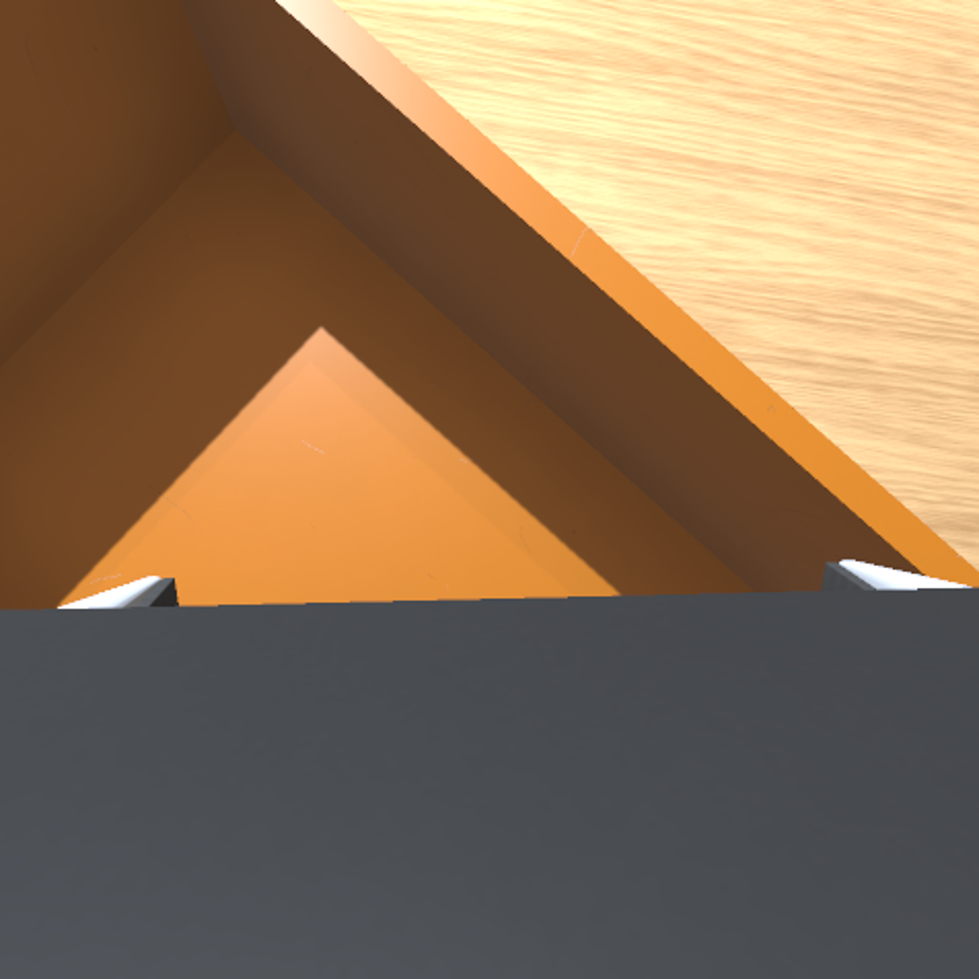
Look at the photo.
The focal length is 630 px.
[INFO] measured fingertip distance to the bin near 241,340 (cm): 13
[INFO] point 873,163 side relative to gripper (left/right): right
[INFO] camera-to-point 873,163 distance (cm): 20
